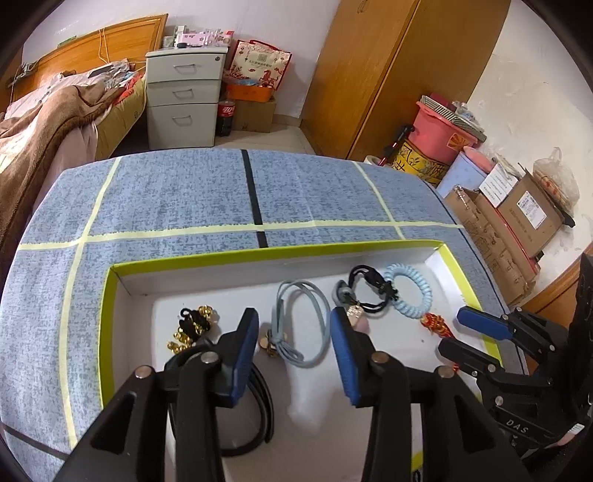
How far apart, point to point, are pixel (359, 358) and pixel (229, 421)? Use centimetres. 8.1
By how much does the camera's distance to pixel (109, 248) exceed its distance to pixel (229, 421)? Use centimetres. 3.7
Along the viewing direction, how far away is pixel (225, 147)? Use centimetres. 116.0
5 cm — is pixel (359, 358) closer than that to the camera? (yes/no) no
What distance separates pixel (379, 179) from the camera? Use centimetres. 29.2
